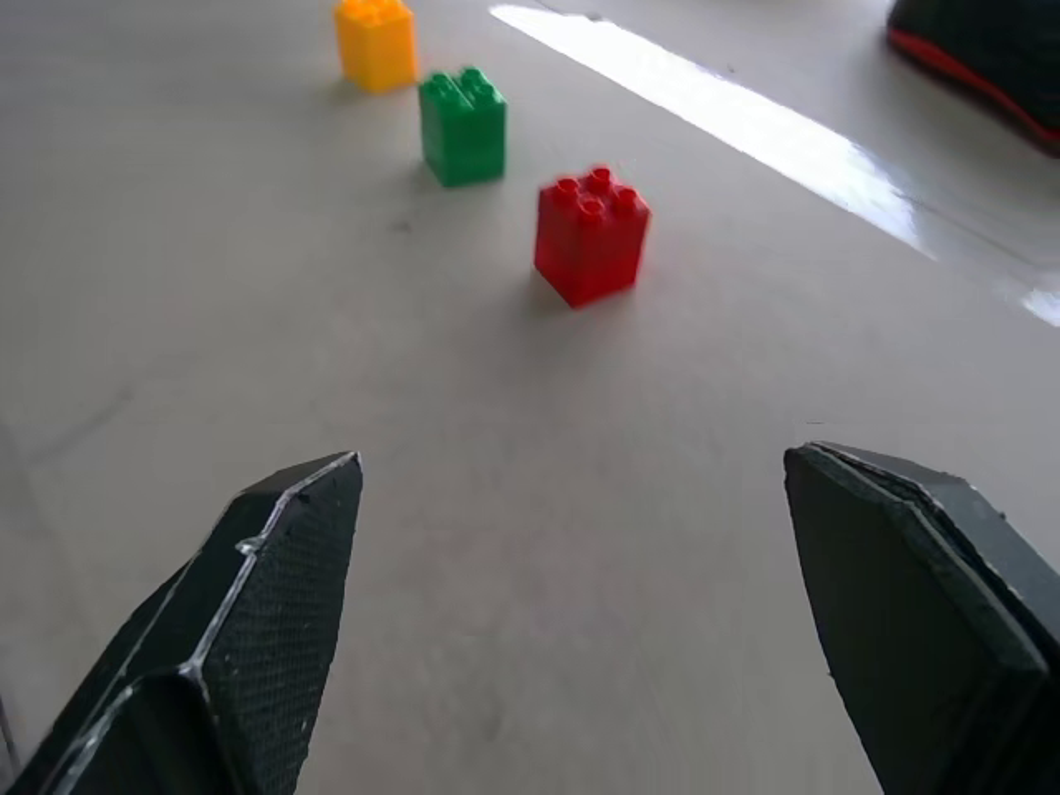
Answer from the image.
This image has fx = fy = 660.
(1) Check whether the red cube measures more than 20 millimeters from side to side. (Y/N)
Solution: Y
